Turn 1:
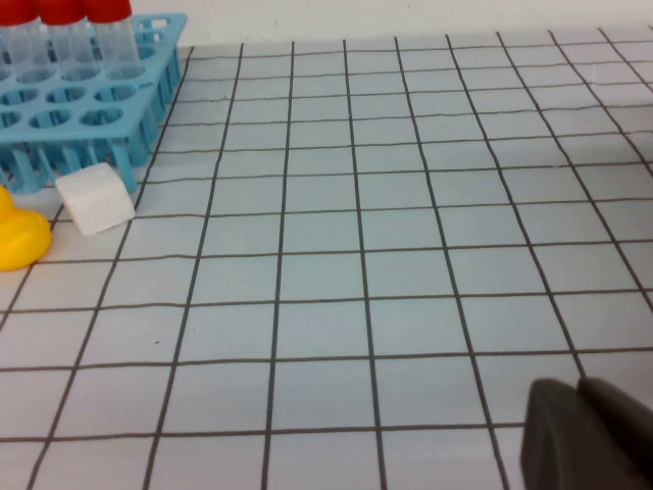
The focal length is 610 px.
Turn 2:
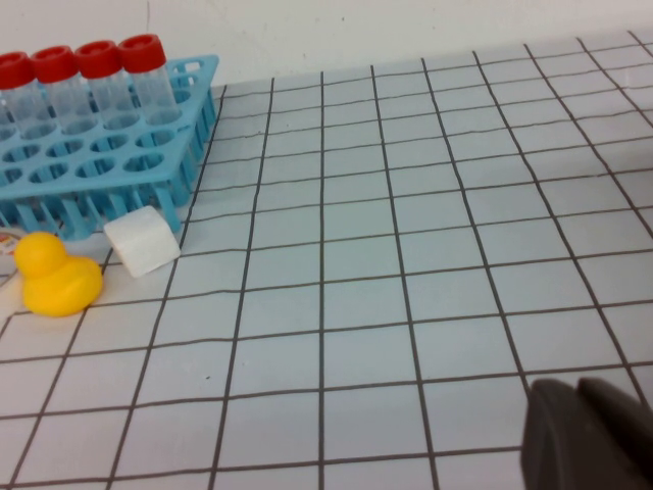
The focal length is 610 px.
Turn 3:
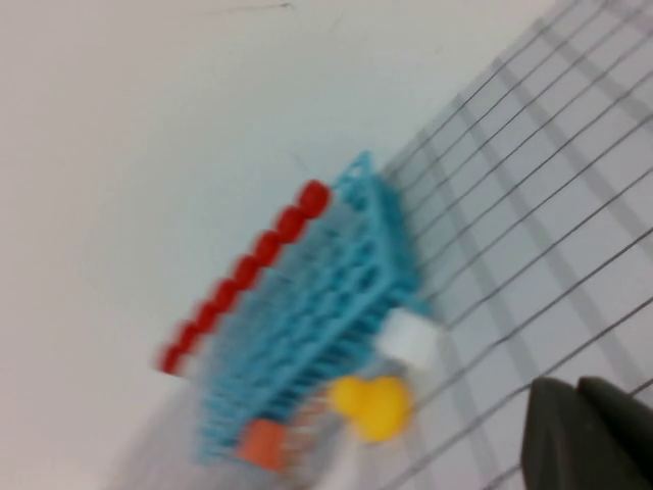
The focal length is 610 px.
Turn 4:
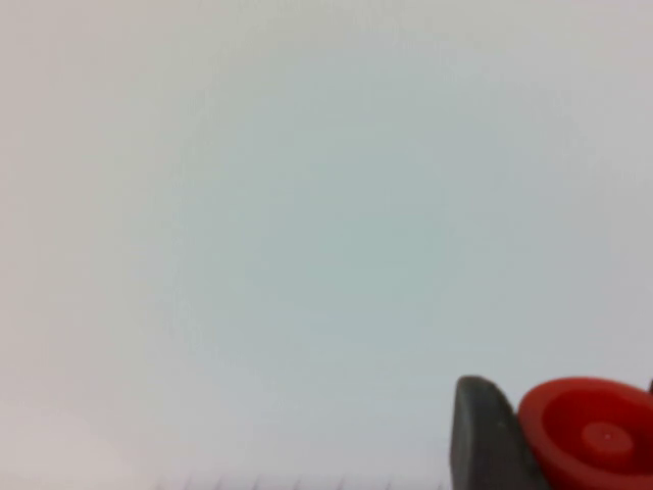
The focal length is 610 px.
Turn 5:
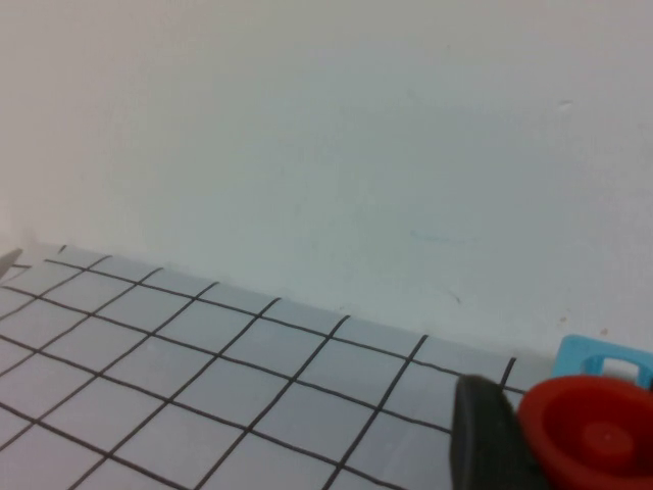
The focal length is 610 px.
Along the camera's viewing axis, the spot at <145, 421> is 28.0 cm out.
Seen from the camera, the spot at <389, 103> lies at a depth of 29.0 cm.
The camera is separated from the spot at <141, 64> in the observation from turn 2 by 35.3 cm.
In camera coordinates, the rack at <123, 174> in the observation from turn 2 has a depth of 33.4 cm.
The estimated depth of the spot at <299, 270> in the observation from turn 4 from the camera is 46.7 cm.
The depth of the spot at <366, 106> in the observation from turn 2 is 45.5 cm.
